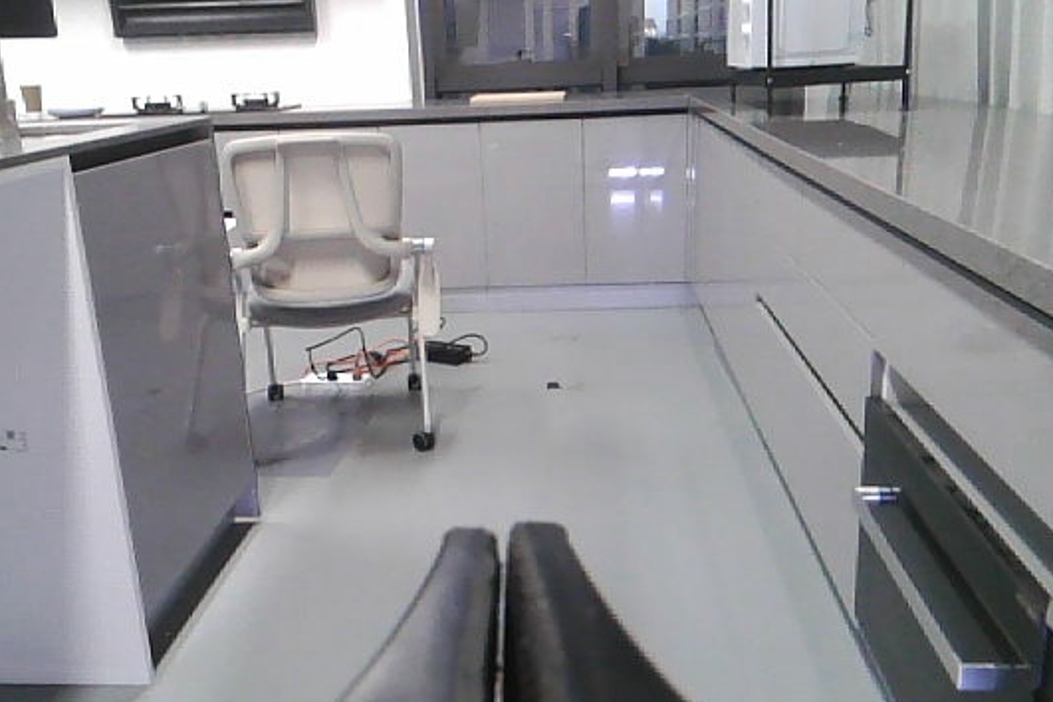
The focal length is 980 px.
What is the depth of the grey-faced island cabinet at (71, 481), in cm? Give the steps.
Real size: about 92.8 cm
Edges: (71, 141), (71, 683)
Size in the image = 683 - 141 = 542 px
Depth = focal length * real size / size in the image = 980 * 92.8 / 542 = 167.8 cm
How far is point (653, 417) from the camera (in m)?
2.764
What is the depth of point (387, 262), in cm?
253.5
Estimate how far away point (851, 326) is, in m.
1.502
